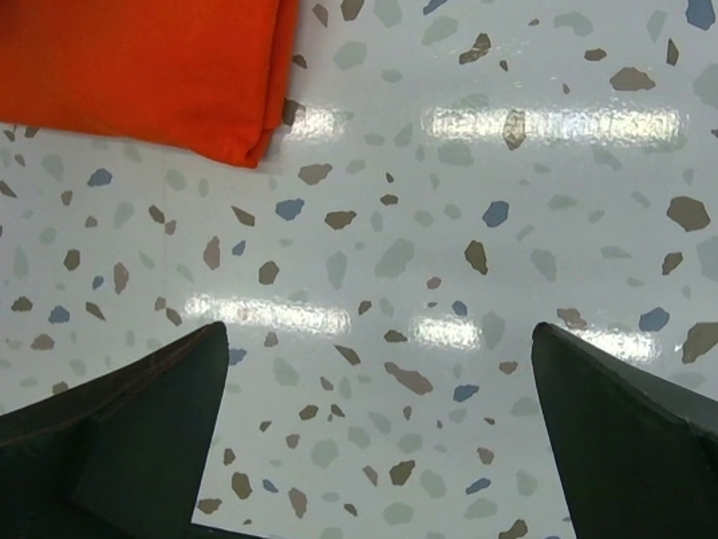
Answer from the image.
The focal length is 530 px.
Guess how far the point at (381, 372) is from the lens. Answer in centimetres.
31.6 centimetres
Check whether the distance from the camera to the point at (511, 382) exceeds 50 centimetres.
no
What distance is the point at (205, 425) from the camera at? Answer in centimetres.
13.1 centimetres
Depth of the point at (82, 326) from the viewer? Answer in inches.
14.6 inches
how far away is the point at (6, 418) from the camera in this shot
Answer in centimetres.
8.4 centimetres
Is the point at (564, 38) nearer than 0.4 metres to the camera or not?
yes
